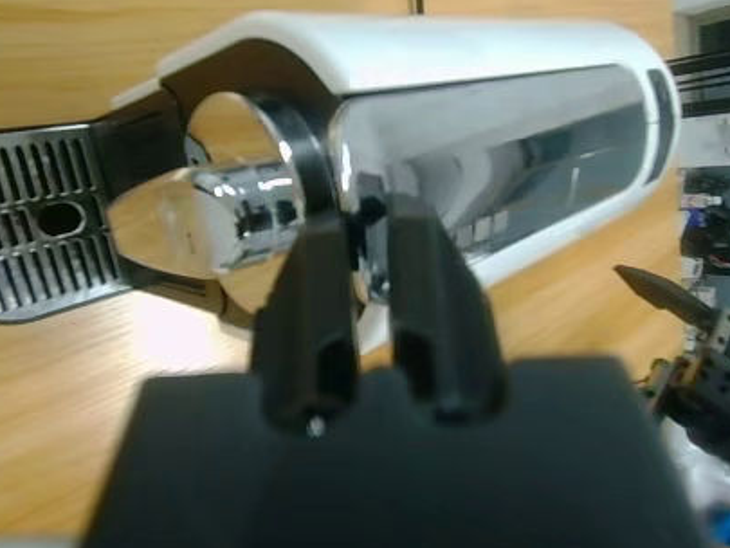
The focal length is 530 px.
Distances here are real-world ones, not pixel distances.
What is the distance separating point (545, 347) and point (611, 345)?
18.4 centimetres

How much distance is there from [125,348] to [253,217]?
0.203 metres

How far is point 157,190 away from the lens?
0.458ft

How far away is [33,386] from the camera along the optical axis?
0.885 feet

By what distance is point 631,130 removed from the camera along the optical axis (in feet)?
0.700

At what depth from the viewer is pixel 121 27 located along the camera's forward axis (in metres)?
0.277

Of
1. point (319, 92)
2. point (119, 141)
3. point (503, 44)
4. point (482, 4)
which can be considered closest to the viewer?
point (319, 92)

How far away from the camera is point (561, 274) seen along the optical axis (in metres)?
0.632

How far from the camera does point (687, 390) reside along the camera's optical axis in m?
0.452

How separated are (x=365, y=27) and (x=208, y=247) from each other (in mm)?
73

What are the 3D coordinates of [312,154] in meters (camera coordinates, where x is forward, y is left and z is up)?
(0.138, 0.014, 0.031)

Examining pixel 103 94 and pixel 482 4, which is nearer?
pixel 103 94

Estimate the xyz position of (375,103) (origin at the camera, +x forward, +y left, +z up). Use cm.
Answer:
(13.7, -0.3, 4.4)

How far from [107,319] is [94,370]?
27 millimetres

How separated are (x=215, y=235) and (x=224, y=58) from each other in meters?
0.056

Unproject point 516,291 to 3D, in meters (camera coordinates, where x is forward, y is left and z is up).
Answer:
(0.566, -0.159, -0.018)

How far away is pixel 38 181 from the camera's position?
23.8 cm

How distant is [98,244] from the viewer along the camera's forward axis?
259 millimetres

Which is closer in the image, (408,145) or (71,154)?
(408,145)

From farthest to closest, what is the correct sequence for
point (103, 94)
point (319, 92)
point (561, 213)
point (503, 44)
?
point (103, 94), point (561, 213), point (503, 44), point (319, 92)

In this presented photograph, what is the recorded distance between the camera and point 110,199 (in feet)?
0.852

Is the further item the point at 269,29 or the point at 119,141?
the point at 119,141
